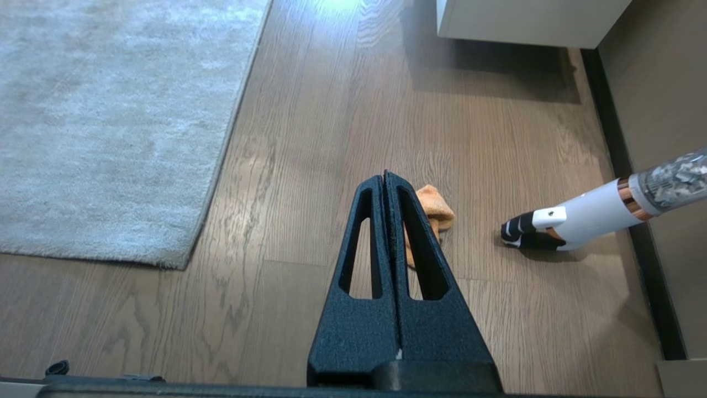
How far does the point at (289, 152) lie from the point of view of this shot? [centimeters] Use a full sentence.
The point at (289, 152) sits 82.4 cm from the camera.
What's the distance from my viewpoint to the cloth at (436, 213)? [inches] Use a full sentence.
The distance between the lens and the cloth at (436, 213) is 27.7 in.
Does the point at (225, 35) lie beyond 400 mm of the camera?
Yes.
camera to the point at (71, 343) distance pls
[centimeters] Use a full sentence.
The range from the camera to the point at (71, 343) is 63.7 cm.
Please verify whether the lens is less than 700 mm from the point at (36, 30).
No.
